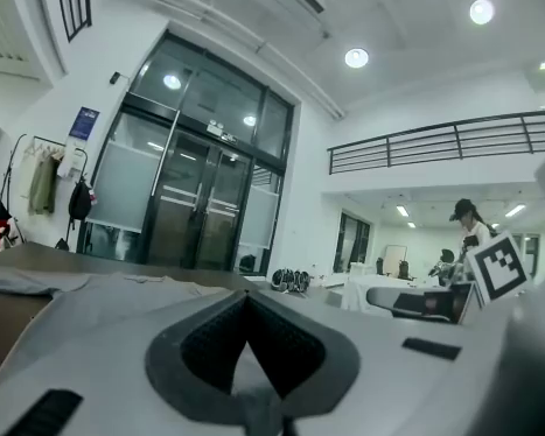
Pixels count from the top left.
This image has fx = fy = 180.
<question>Is the garment at (x=117, y=297) in front of pixel (x=242, y=106), as seen from the camera? Write 1 for yes and 0 for no.</question>
<answer>1</answer>
<question>What depth does the camera see pixel (x=126, y=184) at (m)?</question>
<answer>2.03</answer>
<question>Please report the distance between the lens and pixel (x=325, y=279). Report lengths in m.</question>
<answer>4.45</answer>
<question>I need the actual distance from the garment at (x=117, y=297) to pixel (x=323, y=223), not the on-screen one. Report lengths in m.</question>
<answer>4.60</answer>
